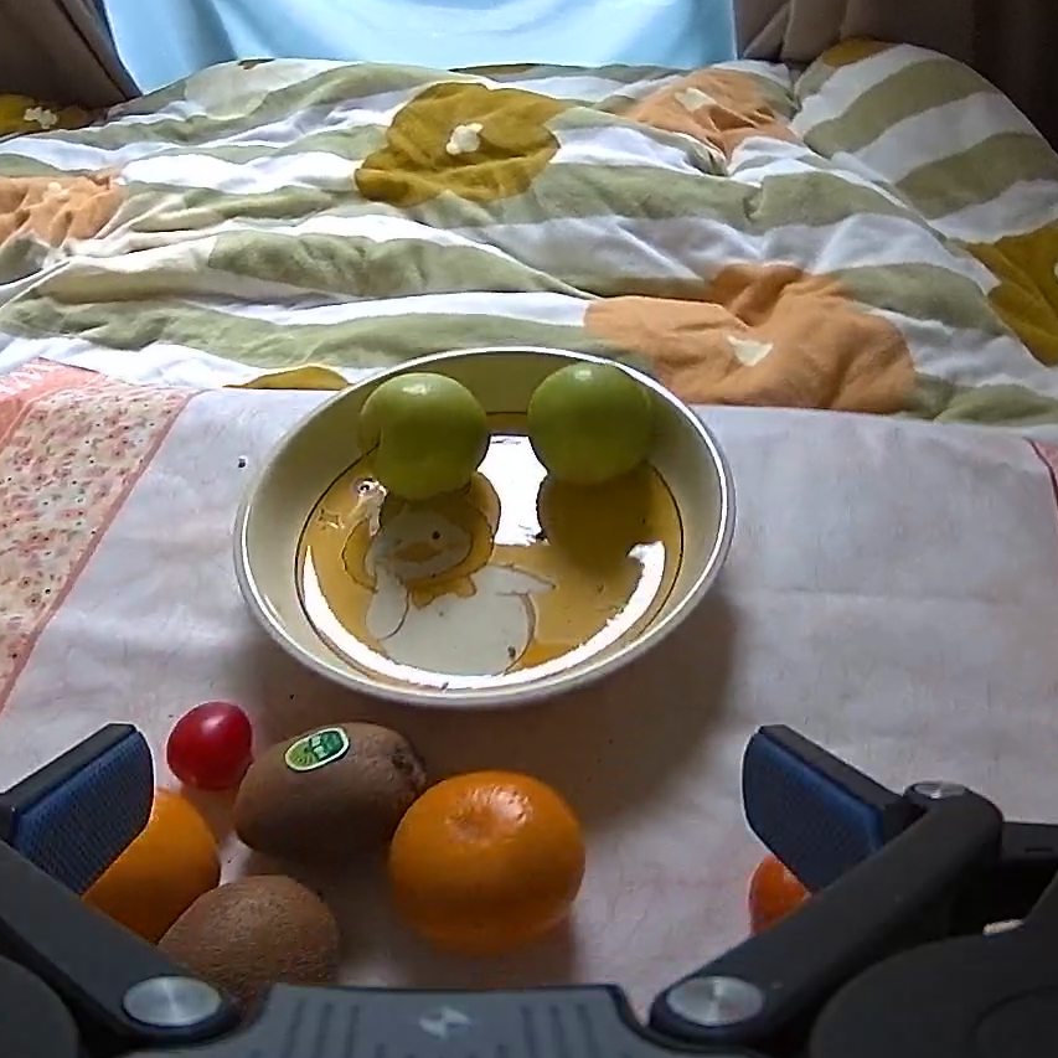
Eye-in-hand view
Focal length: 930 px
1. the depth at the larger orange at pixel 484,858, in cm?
25.1 cm
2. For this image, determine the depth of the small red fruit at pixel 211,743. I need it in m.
0.318 m
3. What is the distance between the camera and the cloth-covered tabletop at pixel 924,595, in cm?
33.8 cm
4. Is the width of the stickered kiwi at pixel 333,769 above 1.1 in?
yes
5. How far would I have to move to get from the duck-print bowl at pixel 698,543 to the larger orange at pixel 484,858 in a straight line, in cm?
16.1 cm
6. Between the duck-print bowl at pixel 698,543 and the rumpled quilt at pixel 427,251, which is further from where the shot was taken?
the rumpled quilt
